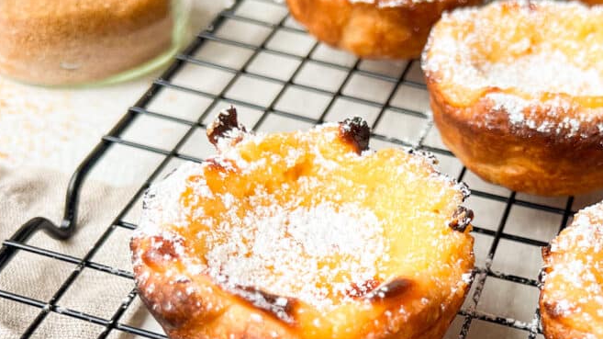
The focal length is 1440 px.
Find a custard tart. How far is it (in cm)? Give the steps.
Location: (304, 263)
Edge pixels: (134, 259), (473, 263)
Apparent size = √((473 - 134)² + (263 - 259)²) = 339 px
Real size ≈ 7.4 cm
Distance = focal length · real size / apparent size = 1440 · 7.4 / 339 = 31.4 cm
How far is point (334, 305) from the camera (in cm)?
30.1
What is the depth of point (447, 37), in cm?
38.5
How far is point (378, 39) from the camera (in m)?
0.41
